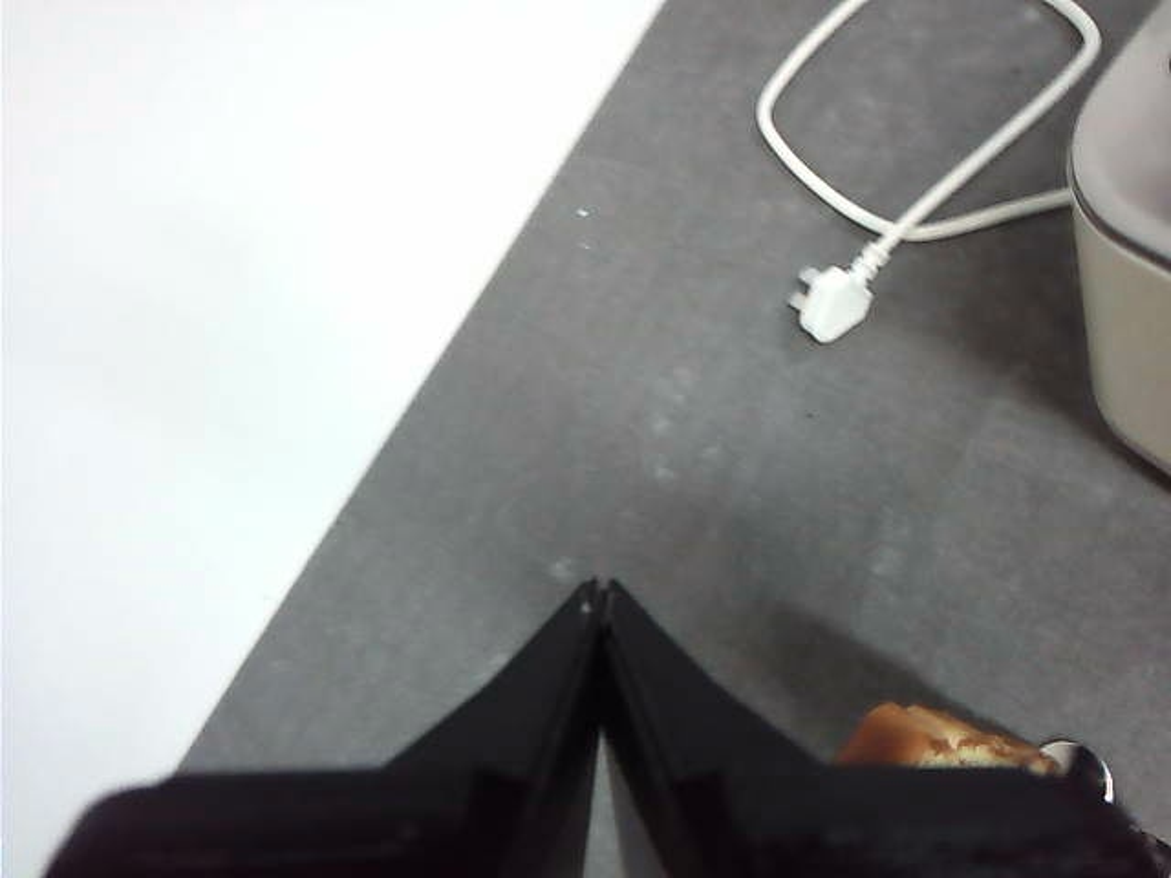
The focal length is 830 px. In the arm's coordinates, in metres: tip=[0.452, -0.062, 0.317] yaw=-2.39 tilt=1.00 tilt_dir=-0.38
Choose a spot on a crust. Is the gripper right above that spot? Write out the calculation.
Crust: pixel (941, 739)
Spot straight below the gripper: (1010, 806)
Error right in the picture ≈ 0.005 m (measured parallel to the ground, though from here the point appears left of the landing spot)
Error up in the picture ≈ 0.009 m
Picture right, in the arm's axes = (cos(yaw), sin(yaw)) = (cos(-2.39), sin(-2.39)) = (-0.731, -0.683)
Picture up, in the arm's axes = (-sin(yaw), cos(yaw)) = (0.683, -0.731)
Move = error right × picture right + error up × picture up = 0.005 × (-0.731, -0.683) + 0.009 × (0.683, -0.731) = (0.002, -0.010) m
Goal = tip + move = (0.452, -0.062) + (0.002, -0.010) = (0.454, -0.072) m
Length of the move = √(0.002² + (-0.010)²) = 0.010 m
Lined up (within 0.02 m)? 0.010 < 0.02, so yes
